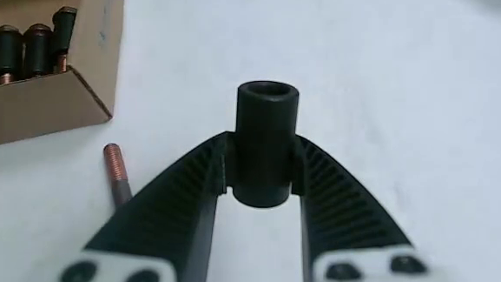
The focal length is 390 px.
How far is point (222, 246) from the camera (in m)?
0.20
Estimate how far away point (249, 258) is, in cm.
19.2
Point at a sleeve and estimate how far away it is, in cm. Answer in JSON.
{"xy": [266, 127], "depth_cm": 12.5}
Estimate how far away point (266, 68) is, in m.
0.26
